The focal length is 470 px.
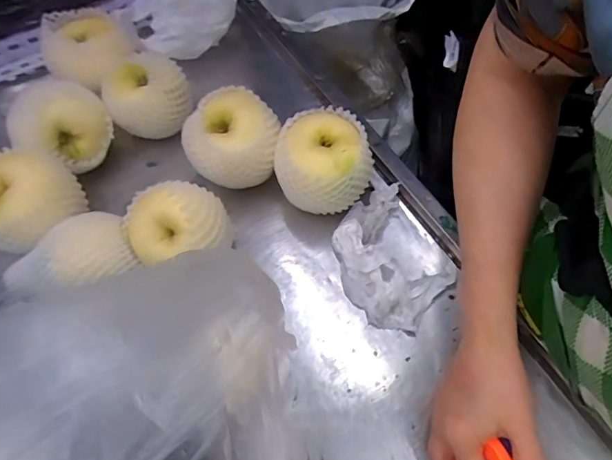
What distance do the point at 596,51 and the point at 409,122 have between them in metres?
0.81

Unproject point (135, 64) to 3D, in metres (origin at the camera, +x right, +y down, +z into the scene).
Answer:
(-0.182, -0.178, 0.524)

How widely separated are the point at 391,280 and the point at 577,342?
0.18 metres

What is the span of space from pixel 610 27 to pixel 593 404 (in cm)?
28.0

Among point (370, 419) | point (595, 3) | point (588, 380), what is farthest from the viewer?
point (370, 419)

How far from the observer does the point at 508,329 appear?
13.12 inches

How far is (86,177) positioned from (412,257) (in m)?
0.37

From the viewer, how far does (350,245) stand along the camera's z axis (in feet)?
1.58

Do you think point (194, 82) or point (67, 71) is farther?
point (194, 82)

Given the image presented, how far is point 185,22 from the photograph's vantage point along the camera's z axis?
572 millimetres

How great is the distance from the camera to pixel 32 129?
0.48 metres

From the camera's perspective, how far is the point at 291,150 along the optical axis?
0.47 m

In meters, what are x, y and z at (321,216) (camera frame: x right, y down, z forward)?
(0.018, -0.015, 0.520)

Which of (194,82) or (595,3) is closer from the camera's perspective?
(595,3)

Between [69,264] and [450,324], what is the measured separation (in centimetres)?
36.1

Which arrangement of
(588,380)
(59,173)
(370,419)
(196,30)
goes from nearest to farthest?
(588,380) → (370,419) → (59,173) → (196,30)

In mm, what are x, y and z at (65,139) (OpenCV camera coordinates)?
(-246, -93, 503)

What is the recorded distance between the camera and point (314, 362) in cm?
45.7

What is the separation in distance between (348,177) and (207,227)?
0.463ft

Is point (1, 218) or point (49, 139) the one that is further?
point (49, 139)

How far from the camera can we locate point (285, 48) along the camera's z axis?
644mm

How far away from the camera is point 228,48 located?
64.5cm

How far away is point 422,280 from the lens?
19.11 inches
